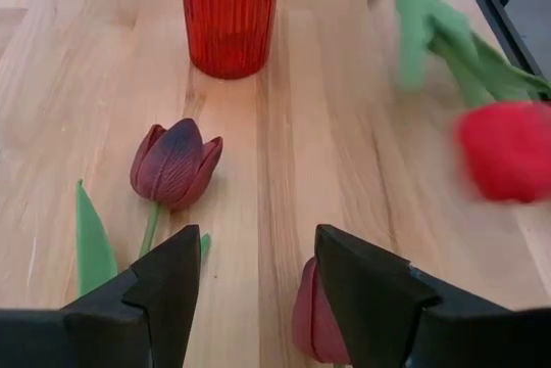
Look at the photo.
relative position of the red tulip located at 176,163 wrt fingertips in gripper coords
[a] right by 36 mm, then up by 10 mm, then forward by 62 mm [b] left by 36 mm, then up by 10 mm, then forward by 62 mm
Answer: b
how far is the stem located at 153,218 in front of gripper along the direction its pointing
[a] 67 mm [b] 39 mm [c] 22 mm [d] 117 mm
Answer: a
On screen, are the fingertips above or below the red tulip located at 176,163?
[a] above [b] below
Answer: b
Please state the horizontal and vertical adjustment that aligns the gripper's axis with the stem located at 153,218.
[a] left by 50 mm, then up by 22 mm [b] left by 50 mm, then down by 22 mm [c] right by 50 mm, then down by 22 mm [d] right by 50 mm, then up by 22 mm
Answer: b
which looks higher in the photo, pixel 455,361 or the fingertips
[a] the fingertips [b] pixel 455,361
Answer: a
